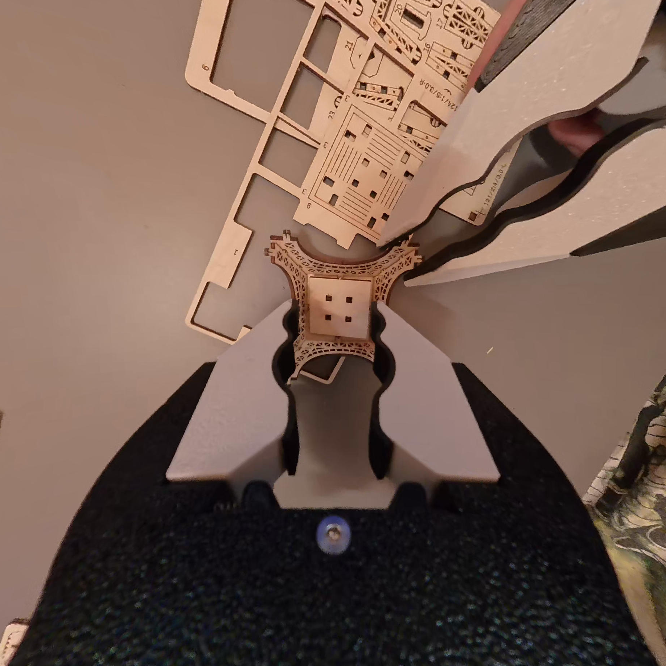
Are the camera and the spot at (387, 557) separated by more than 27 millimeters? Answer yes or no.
Yes.
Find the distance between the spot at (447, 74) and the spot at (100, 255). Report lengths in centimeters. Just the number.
19.8
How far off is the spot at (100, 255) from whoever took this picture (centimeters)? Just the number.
14.7
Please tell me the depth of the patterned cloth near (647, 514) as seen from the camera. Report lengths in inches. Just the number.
8.5
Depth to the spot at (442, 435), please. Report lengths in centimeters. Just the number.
7.2
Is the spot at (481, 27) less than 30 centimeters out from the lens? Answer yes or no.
Yes.
